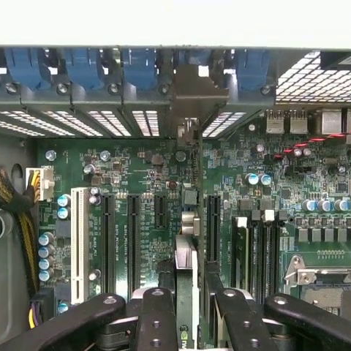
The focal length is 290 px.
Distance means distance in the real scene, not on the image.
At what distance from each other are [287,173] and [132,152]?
0.122 meters

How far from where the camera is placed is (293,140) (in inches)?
8.89

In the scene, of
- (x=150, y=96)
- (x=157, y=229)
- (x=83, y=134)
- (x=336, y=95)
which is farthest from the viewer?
(x=157, y=229)

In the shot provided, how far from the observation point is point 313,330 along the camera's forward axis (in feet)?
0.281

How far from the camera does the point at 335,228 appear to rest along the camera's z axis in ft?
0.747

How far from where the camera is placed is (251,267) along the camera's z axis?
0.223 metres

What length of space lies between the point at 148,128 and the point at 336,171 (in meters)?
0.155

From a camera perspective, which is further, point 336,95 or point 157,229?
point 157,229

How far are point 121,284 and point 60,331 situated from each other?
0.487 feet

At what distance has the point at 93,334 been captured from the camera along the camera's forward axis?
8.9 centimetres

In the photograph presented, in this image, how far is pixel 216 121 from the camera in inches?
6.09

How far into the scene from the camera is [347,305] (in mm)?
227

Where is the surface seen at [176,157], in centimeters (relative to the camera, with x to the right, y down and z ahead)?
(0.0, -1.4, 22.4)

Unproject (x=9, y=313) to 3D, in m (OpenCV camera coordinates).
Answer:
(-0.113, 0.094, 0.193)

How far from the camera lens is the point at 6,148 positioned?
18.8 centimetres

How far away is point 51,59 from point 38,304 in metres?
0.170

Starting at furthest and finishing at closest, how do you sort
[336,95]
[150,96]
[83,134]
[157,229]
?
[157,229] → [83,134] → [336,95] → [150,96]

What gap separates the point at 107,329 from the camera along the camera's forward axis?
91mm

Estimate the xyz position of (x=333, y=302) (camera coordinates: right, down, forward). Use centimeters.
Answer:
(12.6, 10.1, 22.6)

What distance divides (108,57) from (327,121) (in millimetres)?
159

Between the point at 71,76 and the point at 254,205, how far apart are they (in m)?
0.170

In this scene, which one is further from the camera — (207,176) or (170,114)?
(207,176)

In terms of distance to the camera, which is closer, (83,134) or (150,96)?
(150,96)
